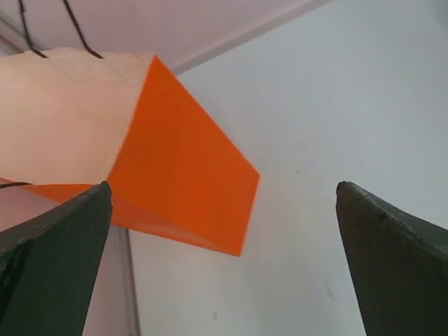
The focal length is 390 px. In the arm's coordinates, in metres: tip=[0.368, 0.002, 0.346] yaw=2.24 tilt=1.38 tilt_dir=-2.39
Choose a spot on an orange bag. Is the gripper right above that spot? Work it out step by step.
Orange bag: at (63, 119)
Spot straight below the gripper: (347, 291)
Error right in the image ≈ -0.286 m
Error up in the image ≈ 0.194 m
Image right, in the arm's axes = (cos(yaw), sin(yaw)) = (cos(2.24), sin(2.24)) = (-0.620, 0.784)
Image up, in the arm's axes = (-sin(yaw), cos(yaw)) = (-0.784, -0.620)
Move = error right · image right + error up · image up = -0.286 · (-0.620, 0.784) + 0.194 · (-0.784, -0.620) = (0.025, -0.345) m
New position = tip + move = (0.368, 0.002) + (0.025, -0.345) = (0.393, -0.343) m
Length of the move = √(0.025² + (-0.345)²) = 0.346 m
Lined up (within 0.02 m)? 0.346 ≥ 0.02, so no
